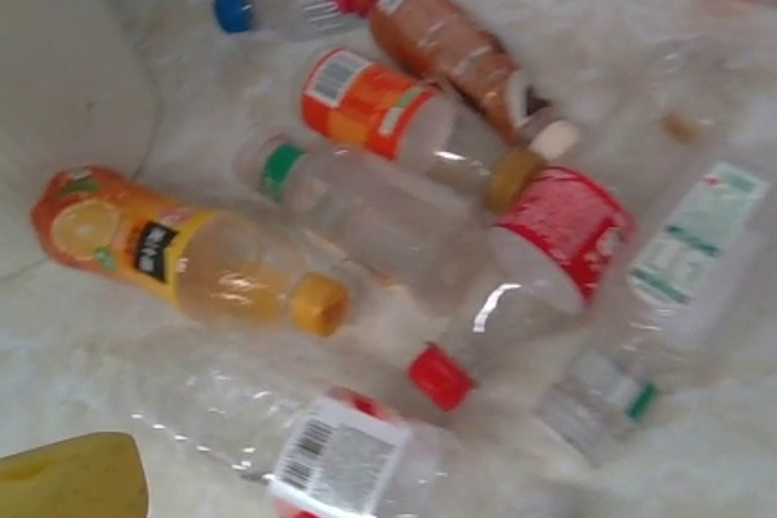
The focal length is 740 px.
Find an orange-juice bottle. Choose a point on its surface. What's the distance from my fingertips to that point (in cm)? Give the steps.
Where the fingertips would meet: at (463, 469), depth ≈ 9.3 cm
Orange-juice bottle: at (226, 267), depth ≈ 38.7 cm
Ahead = object depth - fingertip depth = 38.7 - 9.3 = 29.4 cm
Right of the fingertips ≈ -12.2 cm
Down from the fingertips ≈ 0.5 cm
Distance = √(ahead² + right² + down²) = √(29.4² + (-12.2)² + 0.5²) = 31.8 cm
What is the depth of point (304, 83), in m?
0.444
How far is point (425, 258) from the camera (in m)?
0.380
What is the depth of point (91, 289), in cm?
46.4
